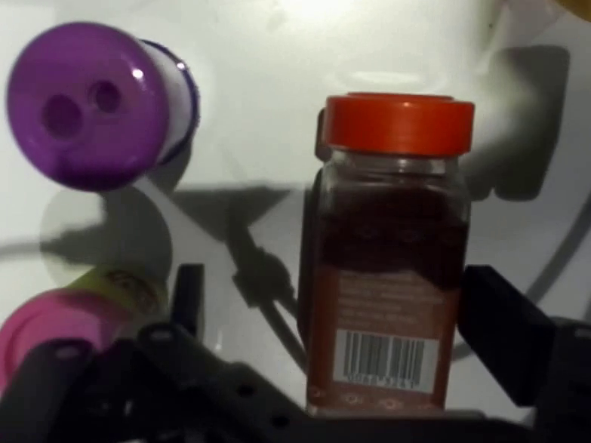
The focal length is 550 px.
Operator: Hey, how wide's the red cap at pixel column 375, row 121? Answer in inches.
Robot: Close to 0.6 inches.
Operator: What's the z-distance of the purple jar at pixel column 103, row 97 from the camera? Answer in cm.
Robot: Looks like 14.5 centimeters.
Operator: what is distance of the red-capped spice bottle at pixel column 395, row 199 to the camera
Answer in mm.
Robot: Somewhere near 147 millimeters.
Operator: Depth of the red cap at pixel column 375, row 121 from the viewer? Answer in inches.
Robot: Maybe 5.7 inches.
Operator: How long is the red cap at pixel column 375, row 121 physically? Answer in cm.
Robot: 3.9 centimeters end to end.
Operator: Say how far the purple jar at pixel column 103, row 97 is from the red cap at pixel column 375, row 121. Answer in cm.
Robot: roughly 7.1 centimeters
